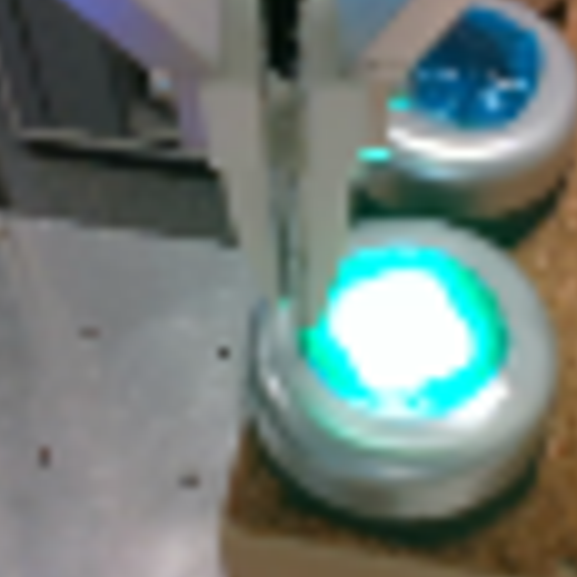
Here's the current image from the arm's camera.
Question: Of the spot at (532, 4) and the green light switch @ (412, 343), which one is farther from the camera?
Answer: Depth comparison of the green light switch @ (412, 343) and the spot at (532, 4): the farther is the spot at (532, 4).

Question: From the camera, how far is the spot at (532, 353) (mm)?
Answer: Measured from the camera, the spot at (532, 353) is 217 mm away.

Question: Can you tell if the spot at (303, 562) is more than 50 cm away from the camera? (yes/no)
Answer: no

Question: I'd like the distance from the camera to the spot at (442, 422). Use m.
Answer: The spot at (442, 422) sits 0.207 m from the camera.

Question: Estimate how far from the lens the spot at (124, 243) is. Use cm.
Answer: The spot at (124, 243) is at a depth of 80.5 cm.

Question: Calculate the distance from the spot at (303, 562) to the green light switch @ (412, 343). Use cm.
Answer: Straight-line distance, the spot at (303, 562) to the green light switch @ (412, 343): 6.2 cm.

